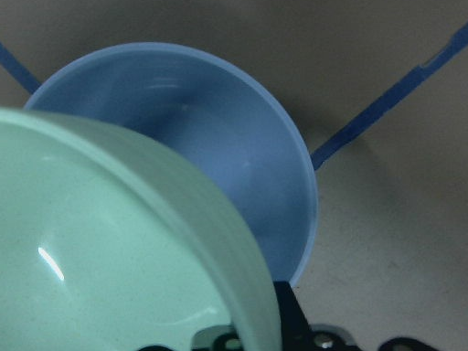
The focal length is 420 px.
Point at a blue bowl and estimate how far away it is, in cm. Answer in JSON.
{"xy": [175, 94], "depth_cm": 23.4}
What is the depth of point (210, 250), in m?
0.116
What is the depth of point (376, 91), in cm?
24.4
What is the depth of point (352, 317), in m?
0.281
